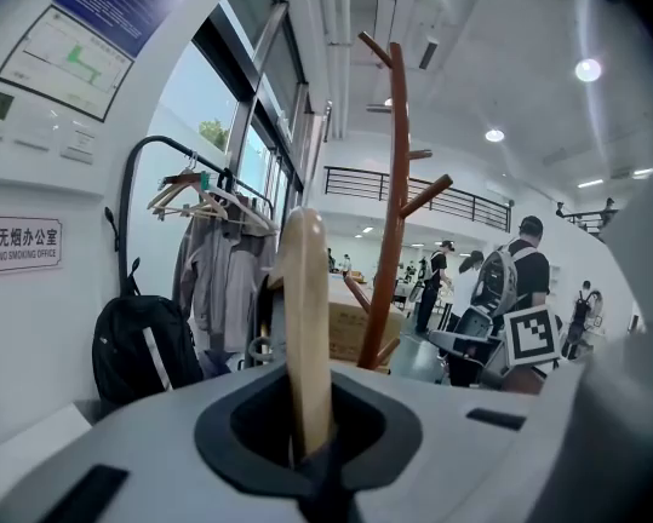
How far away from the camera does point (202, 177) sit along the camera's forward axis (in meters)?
0.472

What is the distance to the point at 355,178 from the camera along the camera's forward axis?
505.7 centimetres

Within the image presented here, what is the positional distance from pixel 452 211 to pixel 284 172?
16.102 ft

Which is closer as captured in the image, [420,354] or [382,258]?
[382,258]

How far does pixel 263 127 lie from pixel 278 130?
27.8 centimetres

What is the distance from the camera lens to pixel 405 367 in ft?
6.845

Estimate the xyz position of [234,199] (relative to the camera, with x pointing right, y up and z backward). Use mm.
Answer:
(-273, 193, -495)

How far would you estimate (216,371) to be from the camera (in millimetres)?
1050

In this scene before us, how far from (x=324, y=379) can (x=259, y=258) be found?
885 mm

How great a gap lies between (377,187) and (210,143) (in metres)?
4.854

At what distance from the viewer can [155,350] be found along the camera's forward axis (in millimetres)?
338

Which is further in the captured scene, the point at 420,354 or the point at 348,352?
the point at 420,354

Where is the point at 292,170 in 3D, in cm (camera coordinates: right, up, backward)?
(-52.3, 150.4, -278.8)

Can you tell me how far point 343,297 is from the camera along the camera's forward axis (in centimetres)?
83.1

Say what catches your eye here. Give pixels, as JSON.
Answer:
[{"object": "wooden hanger", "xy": [307, 319]}]

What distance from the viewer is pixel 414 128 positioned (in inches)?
169.77

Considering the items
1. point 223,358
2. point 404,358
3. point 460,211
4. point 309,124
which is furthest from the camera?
point 460,211

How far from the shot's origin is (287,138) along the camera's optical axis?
2144mm
